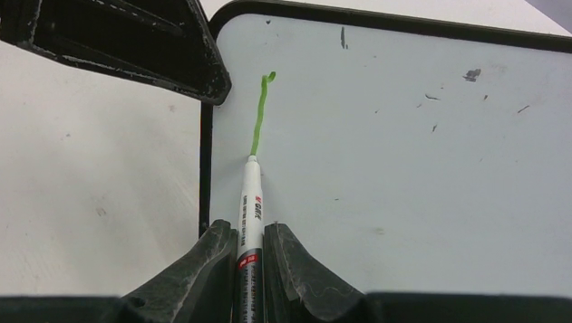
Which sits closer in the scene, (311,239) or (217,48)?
(217,48)

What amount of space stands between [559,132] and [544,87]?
0.026 meters

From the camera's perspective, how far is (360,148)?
0.631ft

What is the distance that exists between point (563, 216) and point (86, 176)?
0.343 metres

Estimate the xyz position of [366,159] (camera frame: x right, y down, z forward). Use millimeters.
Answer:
(39, -1, 196)

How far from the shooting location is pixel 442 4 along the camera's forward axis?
20.16 inches

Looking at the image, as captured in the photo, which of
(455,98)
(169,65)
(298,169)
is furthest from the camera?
(298,169)

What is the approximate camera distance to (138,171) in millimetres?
343

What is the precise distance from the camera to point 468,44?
166 millimetres

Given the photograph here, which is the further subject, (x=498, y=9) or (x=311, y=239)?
(x=498, y=9)

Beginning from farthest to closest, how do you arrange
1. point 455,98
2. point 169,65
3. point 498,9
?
point 498,9, point 455,98, point 169,65

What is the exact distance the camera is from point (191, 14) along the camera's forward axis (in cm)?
15.0

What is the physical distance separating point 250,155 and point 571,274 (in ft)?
0.657

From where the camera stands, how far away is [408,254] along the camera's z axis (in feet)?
0.762

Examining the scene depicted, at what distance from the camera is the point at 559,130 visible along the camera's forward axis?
0.609 ft

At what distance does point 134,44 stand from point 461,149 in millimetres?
152

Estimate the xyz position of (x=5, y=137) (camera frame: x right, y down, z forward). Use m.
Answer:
(-0.258, -0.023, 0.343)

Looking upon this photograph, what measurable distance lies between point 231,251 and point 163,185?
0.795 feet

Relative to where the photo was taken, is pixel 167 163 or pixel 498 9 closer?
pixel 167 163

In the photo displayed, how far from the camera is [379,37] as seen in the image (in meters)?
0.164

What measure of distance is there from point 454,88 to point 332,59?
2.15 inches

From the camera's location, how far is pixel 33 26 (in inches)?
4.86

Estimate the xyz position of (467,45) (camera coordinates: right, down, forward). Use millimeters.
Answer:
(73, -47, 166)
